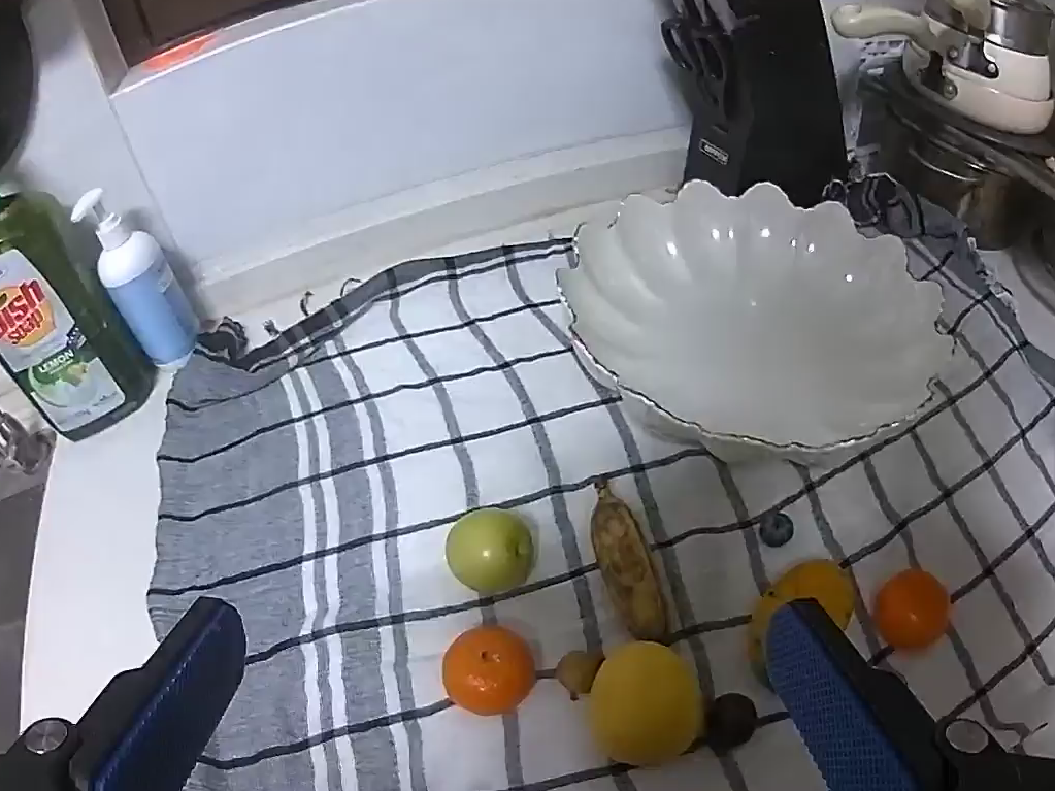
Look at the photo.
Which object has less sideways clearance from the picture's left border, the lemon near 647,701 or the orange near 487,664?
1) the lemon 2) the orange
2) the orange
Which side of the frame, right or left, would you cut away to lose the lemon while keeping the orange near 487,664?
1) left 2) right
2) right
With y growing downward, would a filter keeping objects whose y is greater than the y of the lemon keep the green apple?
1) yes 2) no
2) no
